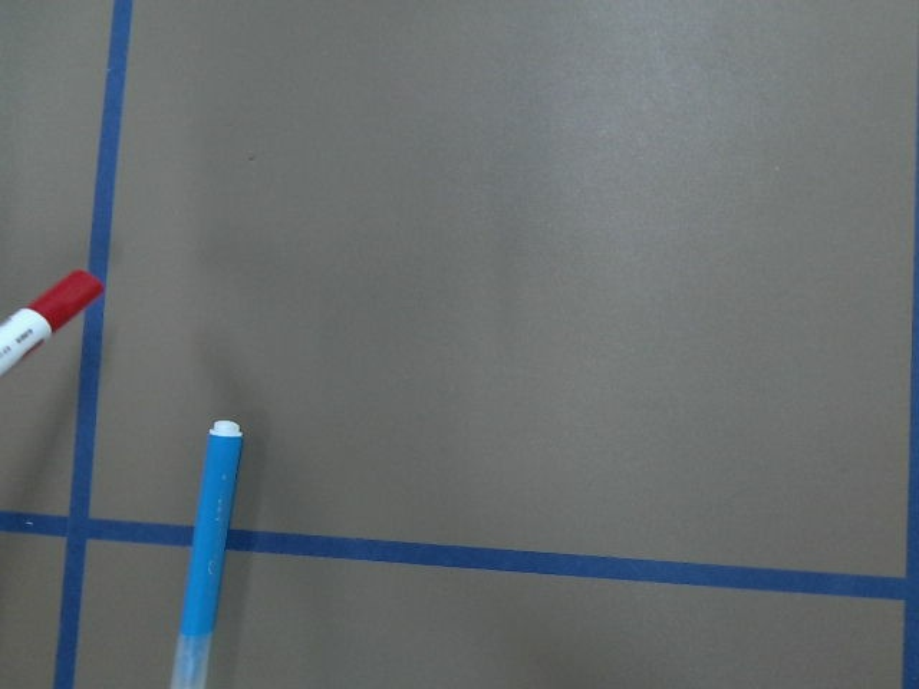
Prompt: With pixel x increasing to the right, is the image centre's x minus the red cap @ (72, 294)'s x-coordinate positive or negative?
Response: positive

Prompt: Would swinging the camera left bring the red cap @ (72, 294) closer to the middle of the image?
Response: yes

